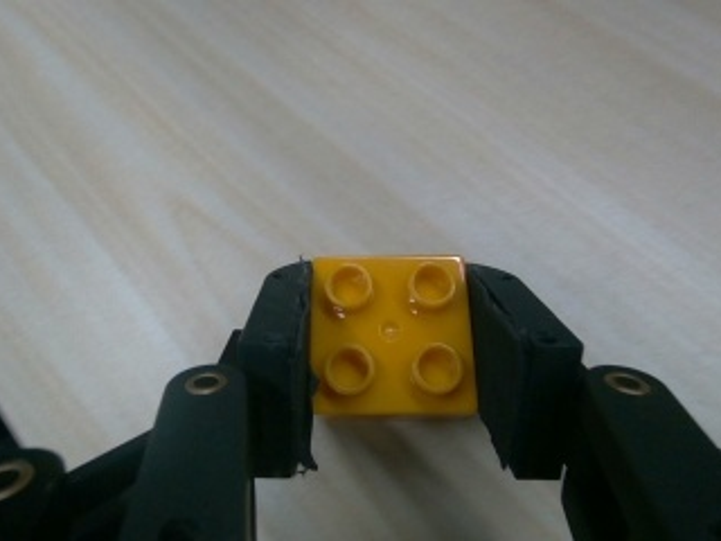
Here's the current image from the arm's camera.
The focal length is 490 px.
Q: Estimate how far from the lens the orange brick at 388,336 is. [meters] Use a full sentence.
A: The range from the camera to the orange brick at 388,336 is 0.092 m.
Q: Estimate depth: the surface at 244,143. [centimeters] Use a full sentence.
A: From the viewpoint of this photo, the surface at 244,143 is 14.0 cm away.
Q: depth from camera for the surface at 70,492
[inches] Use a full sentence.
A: The camera is separated from the surface at 70,492 by 2.3 in.
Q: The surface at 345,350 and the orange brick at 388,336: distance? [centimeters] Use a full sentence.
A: The actual distance between the surface at 345,350 and the orange brick at 388,336 is close to 0.9 cm.
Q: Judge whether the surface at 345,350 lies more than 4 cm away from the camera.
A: Yes.
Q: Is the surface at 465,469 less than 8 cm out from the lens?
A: No.
